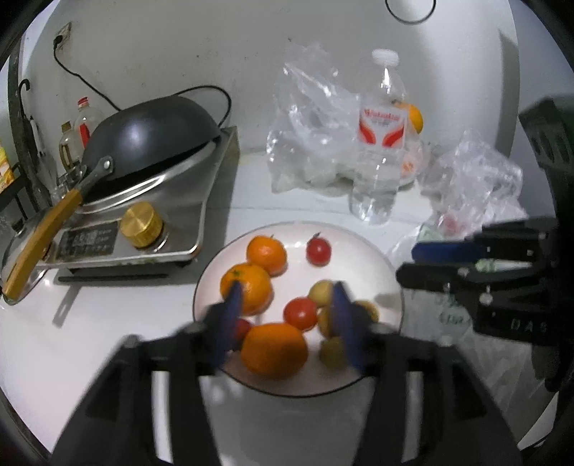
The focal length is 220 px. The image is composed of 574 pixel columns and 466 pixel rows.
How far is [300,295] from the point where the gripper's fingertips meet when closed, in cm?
7.4

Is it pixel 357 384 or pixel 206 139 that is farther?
pixel 206 139

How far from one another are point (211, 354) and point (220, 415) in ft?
0.351

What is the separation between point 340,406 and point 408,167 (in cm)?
35.3

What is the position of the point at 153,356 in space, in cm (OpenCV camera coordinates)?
(-5.2, 5.0, 6.5)

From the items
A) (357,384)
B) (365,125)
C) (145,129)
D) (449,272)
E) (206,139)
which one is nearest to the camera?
(449,272)

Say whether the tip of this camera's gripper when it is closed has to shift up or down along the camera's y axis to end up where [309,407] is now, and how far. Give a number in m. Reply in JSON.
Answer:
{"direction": "down", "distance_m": 0.093}

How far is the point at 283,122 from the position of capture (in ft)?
0.980

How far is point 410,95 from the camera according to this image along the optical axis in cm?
45.8

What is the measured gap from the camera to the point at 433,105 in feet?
1.543

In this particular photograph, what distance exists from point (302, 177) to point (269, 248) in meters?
0.200

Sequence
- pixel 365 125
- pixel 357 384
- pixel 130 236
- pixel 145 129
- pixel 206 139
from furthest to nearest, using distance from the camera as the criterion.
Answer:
pixel 206 139
pixel 145 129
pixel 365 125
pixel 130 236
pixel 357 384

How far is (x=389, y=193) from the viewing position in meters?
0.259

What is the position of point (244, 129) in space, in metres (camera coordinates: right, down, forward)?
(-0.107, -0.266, 0.523)

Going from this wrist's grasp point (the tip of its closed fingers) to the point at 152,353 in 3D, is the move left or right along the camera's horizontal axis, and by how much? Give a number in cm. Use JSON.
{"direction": "left", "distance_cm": 5.3}

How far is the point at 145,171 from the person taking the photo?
0.844ft

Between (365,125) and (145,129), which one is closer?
(365,125)

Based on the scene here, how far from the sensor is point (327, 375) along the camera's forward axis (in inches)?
5.10

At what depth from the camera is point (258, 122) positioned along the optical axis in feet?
1.681

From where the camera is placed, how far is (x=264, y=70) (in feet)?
1.397

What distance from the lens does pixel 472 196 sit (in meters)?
0.215

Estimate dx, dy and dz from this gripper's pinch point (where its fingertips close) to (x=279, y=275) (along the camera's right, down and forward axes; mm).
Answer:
(-6, 9, 87)

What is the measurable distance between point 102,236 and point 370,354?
263 mm

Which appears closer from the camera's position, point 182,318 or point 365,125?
point 182,318

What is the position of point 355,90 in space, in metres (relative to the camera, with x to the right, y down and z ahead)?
(0.181, -0.366, 0.463)

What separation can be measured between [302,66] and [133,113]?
269 mm

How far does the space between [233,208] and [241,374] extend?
257 millimetres
